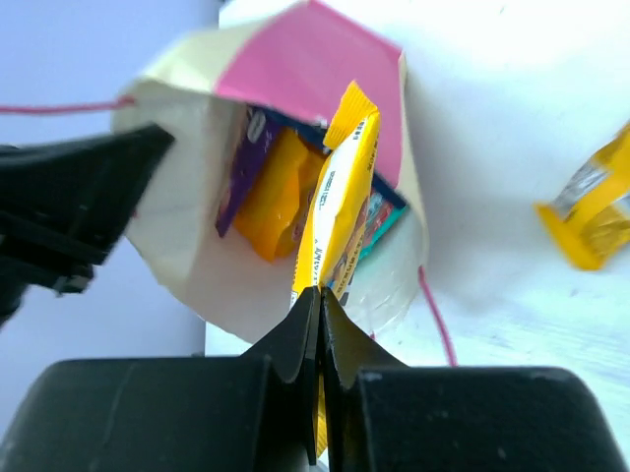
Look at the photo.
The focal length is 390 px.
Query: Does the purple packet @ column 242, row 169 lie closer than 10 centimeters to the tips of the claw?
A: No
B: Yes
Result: A
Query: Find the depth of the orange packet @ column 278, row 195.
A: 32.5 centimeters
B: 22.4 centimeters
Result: A
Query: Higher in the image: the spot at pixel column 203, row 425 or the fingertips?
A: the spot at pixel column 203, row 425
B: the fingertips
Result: B
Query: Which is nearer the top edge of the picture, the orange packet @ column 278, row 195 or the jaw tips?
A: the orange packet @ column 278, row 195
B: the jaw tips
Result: A
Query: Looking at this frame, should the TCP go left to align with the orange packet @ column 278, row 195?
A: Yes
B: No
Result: A
